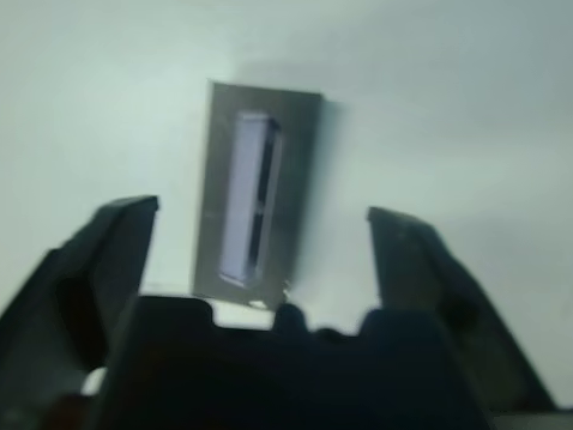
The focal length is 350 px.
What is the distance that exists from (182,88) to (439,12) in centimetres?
13.2

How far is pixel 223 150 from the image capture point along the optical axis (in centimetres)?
16.7

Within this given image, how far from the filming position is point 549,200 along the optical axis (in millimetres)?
185

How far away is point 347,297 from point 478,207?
8.2 cm

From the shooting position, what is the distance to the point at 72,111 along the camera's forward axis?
204 millimetres

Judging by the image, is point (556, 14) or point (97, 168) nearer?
point (556, 14)

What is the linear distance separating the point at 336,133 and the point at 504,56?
3.26 inches

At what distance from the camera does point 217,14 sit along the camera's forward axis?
0.617ft

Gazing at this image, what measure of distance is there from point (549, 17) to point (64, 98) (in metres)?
0.25

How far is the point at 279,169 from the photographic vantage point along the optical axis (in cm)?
16.5

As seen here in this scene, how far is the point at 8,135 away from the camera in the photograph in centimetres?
21.2

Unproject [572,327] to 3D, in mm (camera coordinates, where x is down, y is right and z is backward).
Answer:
(59, 150, -192)

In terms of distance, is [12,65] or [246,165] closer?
[246,165]

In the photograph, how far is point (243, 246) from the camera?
0.558 feet

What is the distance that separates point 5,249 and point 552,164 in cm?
32.2

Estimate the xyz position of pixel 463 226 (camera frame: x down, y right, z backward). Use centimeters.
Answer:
(0.6, 9.1, -19.0)

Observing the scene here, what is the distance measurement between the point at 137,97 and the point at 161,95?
0.01 metres

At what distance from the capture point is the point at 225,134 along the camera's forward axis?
0.546ft

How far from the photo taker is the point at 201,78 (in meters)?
0.19

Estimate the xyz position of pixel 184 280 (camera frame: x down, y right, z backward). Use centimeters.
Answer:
(4.0, -6.2, -20.9)
